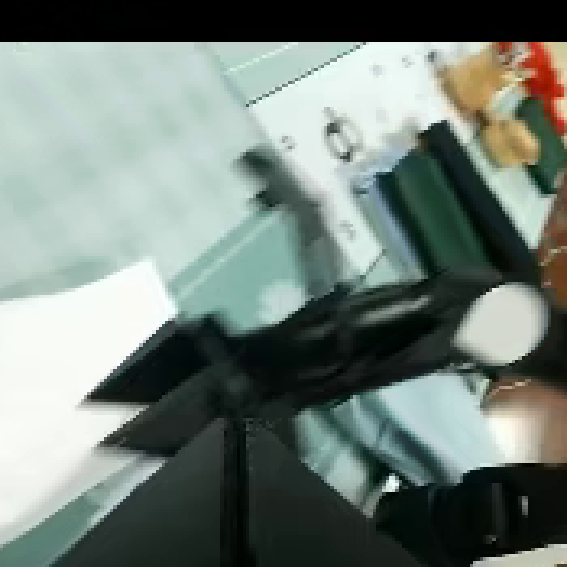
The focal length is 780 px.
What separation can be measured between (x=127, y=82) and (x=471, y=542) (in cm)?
57.2

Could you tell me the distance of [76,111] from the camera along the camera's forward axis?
2.440 feet

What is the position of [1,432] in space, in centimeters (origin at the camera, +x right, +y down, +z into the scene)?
(-20.7, 10.9, 55.8)

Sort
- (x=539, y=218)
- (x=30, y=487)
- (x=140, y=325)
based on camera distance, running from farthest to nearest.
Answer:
(x=539, y=218)
(x=140, y=325)
(x=30, y=487)

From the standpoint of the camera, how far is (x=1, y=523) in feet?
1.728

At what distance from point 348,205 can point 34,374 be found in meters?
0.572

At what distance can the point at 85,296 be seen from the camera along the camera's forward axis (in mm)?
673

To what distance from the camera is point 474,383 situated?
104.4cm

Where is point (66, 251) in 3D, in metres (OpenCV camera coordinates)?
(-0.190, -0.029, 0.675)

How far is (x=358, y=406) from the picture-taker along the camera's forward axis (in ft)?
2.839

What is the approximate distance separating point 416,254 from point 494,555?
50.8 cm

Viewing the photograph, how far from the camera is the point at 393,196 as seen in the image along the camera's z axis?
1.111 meters

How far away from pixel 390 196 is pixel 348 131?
0.125 metres

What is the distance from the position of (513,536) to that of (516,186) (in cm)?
107.4

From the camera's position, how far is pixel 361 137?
3.881 feet

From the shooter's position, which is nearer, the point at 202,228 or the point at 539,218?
the point at 202,228

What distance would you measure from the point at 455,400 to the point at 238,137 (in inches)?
16.59

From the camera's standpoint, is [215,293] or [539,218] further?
[539,218]

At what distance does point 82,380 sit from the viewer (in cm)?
63.3

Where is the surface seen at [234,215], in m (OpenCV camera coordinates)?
(-0.054, -0.075, 0.867)

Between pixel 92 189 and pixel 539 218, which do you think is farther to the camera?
pixel 539 218

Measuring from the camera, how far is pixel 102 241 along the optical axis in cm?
71.0

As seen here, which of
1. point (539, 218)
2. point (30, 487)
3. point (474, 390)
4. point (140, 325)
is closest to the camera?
point (30, 487)
